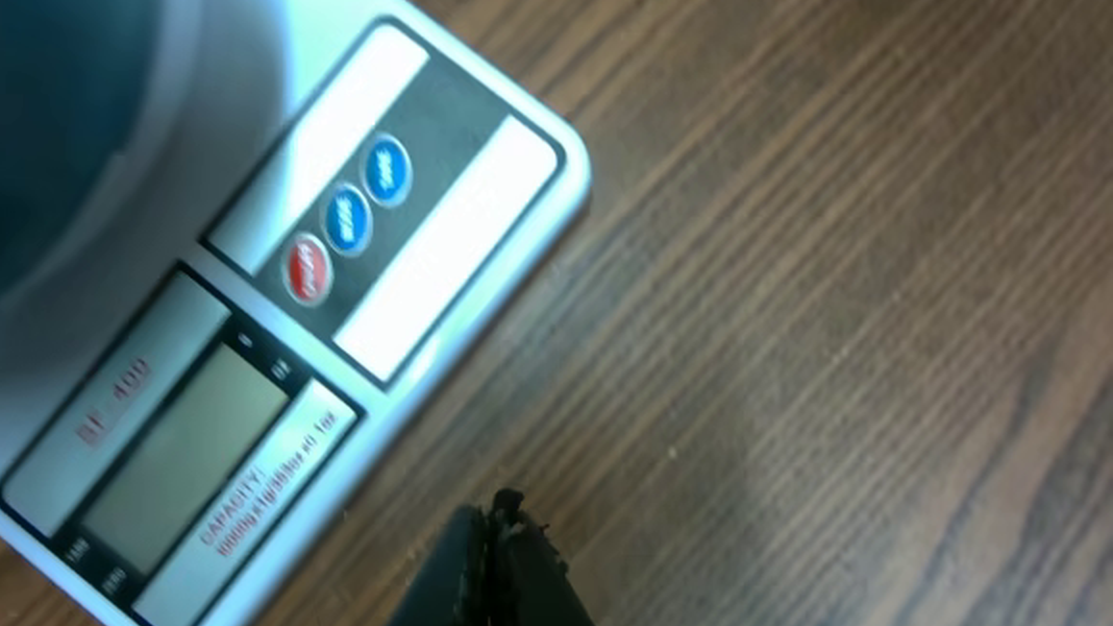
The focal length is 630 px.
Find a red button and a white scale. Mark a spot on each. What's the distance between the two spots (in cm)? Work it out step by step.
Red button: pixel (308, 262), depth ≈ 14.0 cm
White scale: pixel (154, 423), depth ≈ 13.8 cm
Difference in the image plane ≈ 4.9 cm
Depth difference = 14.0 - 13.8 = 0.2 cm
Total distance = √(difference in the image plane² + depth difference²) = √(4.9² + 0.2²) = 4.9 cm
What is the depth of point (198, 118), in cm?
14.3
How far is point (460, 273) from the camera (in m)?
0.139
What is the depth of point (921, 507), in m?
0.135
